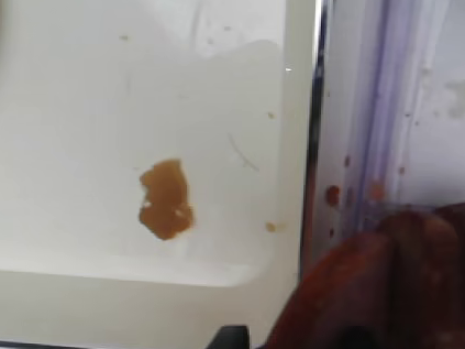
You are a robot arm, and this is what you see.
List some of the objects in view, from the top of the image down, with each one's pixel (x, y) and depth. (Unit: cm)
- brown food piece: [377, 193], 15.8 cm
- brown food piece: [332, 194], 16.0 cm
- brown food piece: [166, 210], 16.3 cm

